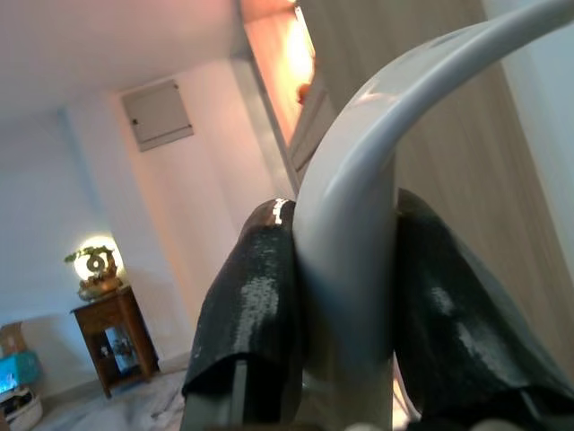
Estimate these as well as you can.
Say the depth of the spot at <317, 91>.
41.5 inches.
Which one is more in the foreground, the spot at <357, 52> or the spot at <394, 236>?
The spot at <394, 236>.
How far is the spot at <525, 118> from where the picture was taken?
34.9 inches.
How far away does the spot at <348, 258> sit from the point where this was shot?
2.5 inches.
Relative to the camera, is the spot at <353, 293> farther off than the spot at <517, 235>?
No.
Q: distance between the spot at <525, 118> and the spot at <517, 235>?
11.3 inches.
